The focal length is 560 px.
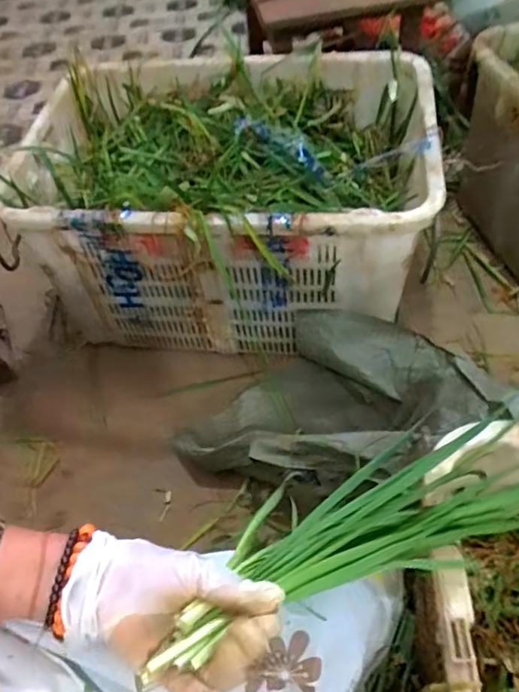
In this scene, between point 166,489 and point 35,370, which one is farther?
point 35,370

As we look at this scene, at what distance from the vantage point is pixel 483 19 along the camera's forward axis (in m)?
1.297

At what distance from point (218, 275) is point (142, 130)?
0.539 metres

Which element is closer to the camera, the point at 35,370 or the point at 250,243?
the point at 250,243

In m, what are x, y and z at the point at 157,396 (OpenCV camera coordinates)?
(-0.200, 0.099, 1.078)

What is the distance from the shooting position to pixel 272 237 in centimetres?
81.6

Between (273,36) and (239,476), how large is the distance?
1050 mm

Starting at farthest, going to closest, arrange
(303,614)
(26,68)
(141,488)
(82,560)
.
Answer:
(26,68), (141,488), (303,614), (82,560)

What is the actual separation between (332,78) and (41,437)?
89.6 centimetres

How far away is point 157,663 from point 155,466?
663 millimetres

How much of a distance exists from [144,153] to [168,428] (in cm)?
58.2

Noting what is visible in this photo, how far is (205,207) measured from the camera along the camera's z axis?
2.723 ft

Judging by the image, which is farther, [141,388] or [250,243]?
[141,388]

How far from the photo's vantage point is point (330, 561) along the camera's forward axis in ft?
1.221

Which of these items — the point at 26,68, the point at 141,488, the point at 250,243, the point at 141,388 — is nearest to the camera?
the point at 250,243

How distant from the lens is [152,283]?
96.5cm

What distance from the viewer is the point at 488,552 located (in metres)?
0.592

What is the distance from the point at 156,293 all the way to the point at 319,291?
0.290 metres

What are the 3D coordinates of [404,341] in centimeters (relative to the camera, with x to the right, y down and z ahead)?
(25.4, -0.7, 98.3)

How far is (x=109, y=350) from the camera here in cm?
116.8

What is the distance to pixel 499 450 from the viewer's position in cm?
53.6

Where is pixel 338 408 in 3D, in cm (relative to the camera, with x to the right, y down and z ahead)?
(14.4, 11.4, 101.8)

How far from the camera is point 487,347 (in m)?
1.146
